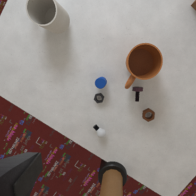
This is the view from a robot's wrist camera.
How much do I need to move up or down, in my own frame, to center the gripper on the mug at (143, 63), in meters?
up: 0.048 metres
Given the gripper's current pointing direction, how far ahead of the fingertips is the bolt at (137, 92), in meters?
0.358 metres
the move, not forward, that aims the claw at the cylinder at (100, 82), in meters?
left: 0.048 metres / up: 0.000 metres
